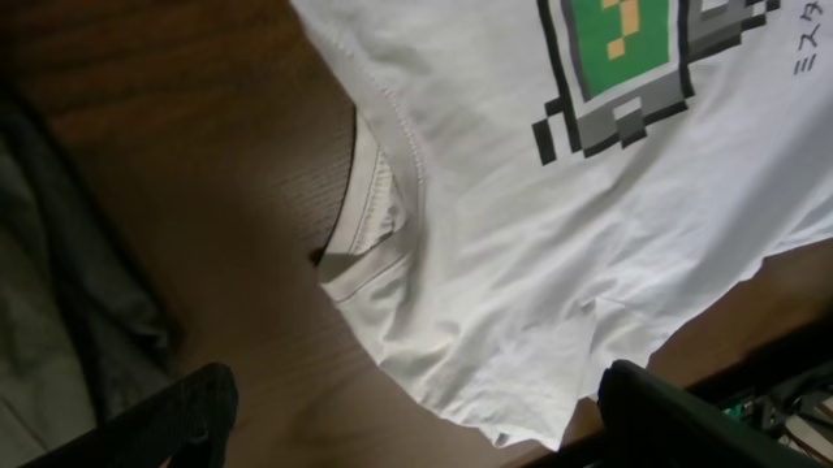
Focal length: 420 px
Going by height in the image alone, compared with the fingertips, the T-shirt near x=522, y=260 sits higher.
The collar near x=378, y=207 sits 144 mm from the gripper's fingertips.
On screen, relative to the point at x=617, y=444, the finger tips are higher.
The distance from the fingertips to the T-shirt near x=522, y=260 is 189 mm.
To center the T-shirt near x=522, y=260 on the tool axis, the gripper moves 66 mm right and 62 mm down.
